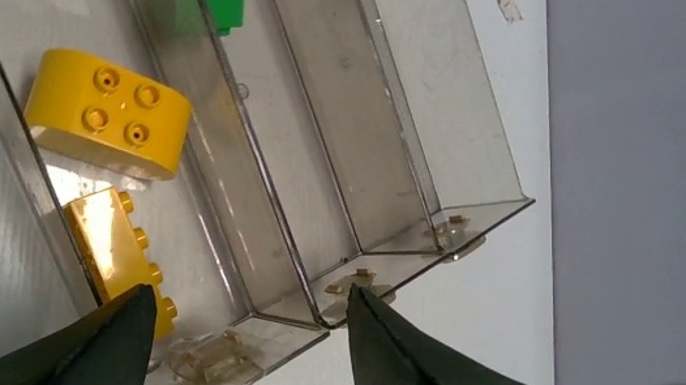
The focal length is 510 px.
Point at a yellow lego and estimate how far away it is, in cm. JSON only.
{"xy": [93, 110], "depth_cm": 18.8}
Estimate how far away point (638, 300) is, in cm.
35.8
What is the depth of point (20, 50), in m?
0.215
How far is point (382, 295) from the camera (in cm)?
22.9
